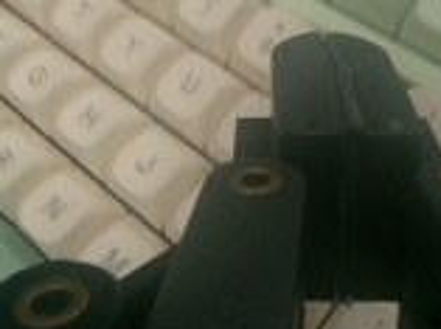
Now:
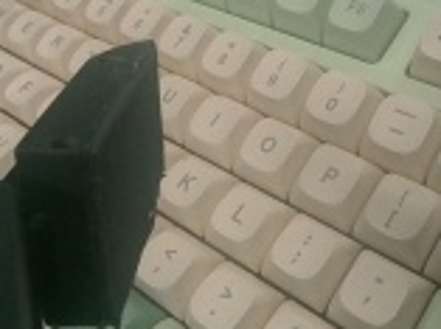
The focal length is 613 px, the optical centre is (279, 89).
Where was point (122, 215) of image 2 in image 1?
on the gripper
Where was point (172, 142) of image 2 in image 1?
[191, 146]
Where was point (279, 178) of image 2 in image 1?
hidden
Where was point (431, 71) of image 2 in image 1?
out of view
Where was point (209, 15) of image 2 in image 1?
out of view
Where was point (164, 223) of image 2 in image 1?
hidden
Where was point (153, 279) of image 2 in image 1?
out of view
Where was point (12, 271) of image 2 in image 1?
on the gripper
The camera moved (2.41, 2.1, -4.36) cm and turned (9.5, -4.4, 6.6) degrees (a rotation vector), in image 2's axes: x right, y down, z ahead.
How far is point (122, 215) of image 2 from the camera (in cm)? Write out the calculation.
In image 1: it moves with the camera, so can't triangulate
Depth ~ 8.1 cm
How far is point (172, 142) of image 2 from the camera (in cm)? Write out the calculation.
In image 1: (191, 146)
Lens distortion: small
With the camera's turn undone = (191, 146) rotated by (-9.5, 4.4, -6.6) degrees = (250, 257)
Parallax in y = 257 - 142 = 115 px
Pixels from centre = 257 - 89 = 168 px
Depth = (focal length * move down - pixels from centre * move ahead) / parallax = (613 * 2.1 - 168 * (-4.36)) / 115 = (1287.3 - (-732.48)) / 115 = 2019.78 / 115 = 17.6 cm
